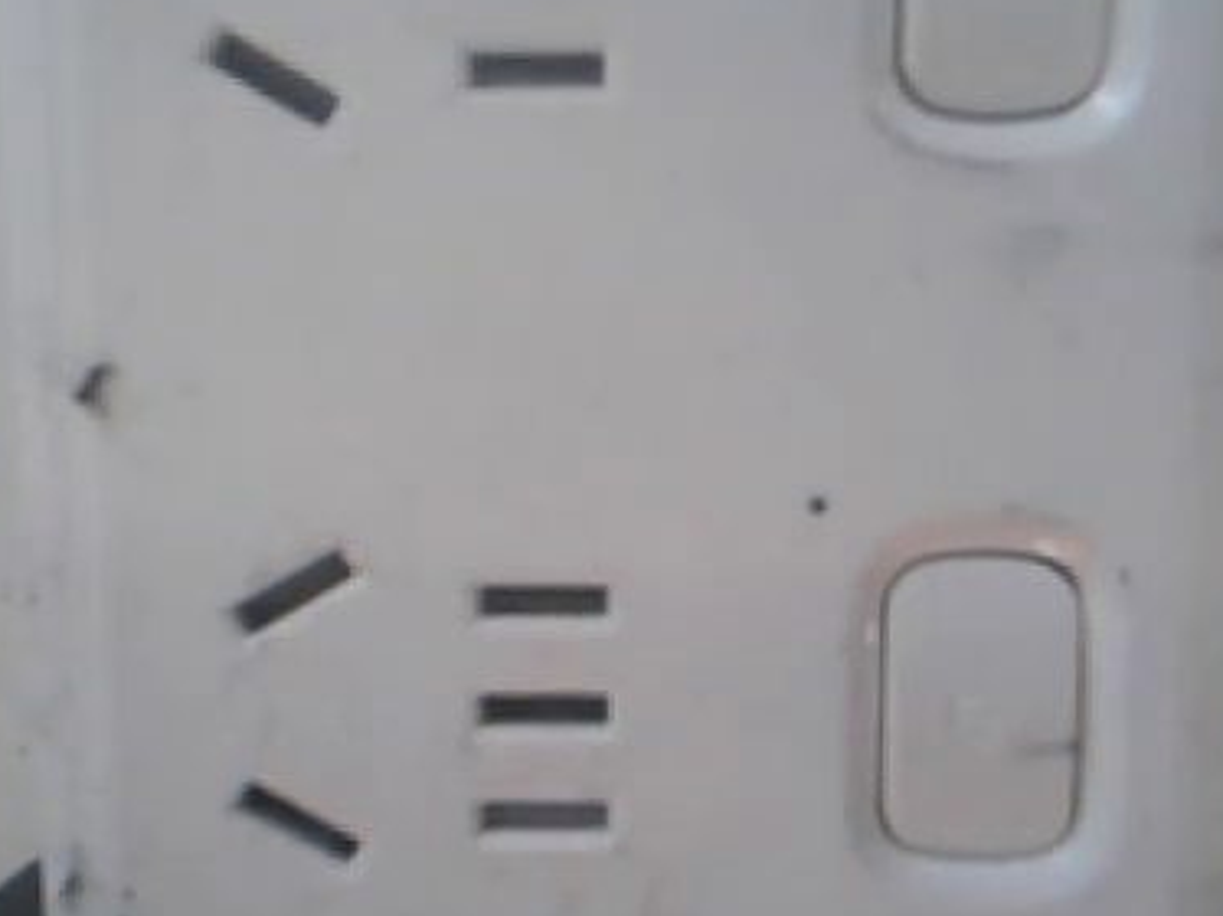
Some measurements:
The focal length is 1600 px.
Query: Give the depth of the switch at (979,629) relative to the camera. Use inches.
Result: 3.1 inches.
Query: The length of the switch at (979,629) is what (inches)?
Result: 0.6 inches.
